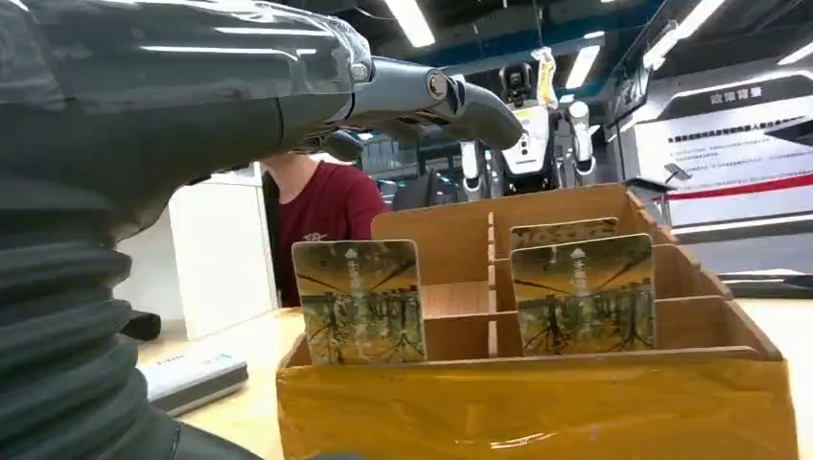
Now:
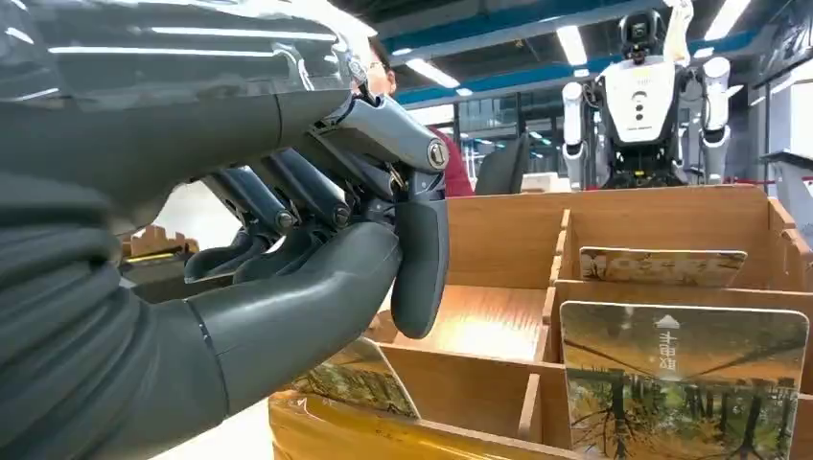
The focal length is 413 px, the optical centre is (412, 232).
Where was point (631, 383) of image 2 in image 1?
[560, 304]
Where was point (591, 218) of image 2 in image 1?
[509, 216]
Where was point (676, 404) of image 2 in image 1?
[589, 313]
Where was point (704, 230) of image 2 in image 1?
[589, 219]
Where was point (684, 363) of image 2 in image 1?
[590, 281]
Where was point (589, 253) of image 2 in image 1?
[517, 232]
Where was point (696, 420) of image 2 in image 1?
[602, 321]
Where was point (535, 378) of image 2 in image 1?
[493, 323]
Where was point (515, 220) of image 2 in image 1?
[450, 225]
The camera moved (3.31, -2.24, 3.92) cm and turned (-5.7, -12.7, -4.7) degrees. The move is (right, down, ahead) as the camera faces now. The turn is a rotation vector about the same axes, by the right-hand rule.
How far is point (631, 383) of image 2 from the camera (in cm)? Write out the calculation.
Same point in image 1: (560, 304)
Lens distortion: small
Without the rotation = (560, 304) rotated by (5.7, 12.7, 4.7) degrees = (665, 285)
Parallax in y = 285 - 383 = -98 px
Pixels from centre = 285 - 232 = 53 px
Depth = (focal length * move down - pixels from centre * move ahead) / parallax = (413 * (-2.24) - 53 * 3.92) / (-98) = (-925.12 - 207.76) / (-98) = -1132.88 / (-98) = 11.6 cm
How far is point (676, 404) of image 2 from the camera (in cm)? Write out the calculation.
Same point in image 1: (589, 313)
Lens distortion: small
Without the rotation = (589, 313) rotated by (5.7, 12.7, 4.7) degrees = (700, 298)
Parallax in y = 298 - 404 = -106 px
Pixels from centre = 298 - 232 = 66 px
Depth = (focal length * move down - pixels from centre * move ahead) / parallax = (413 * (-2.24) - 66 * 3.92) / (-106) = (-925.12 - 258.72) / (-106) = -1183.84 / (-106) = 11.2 cm
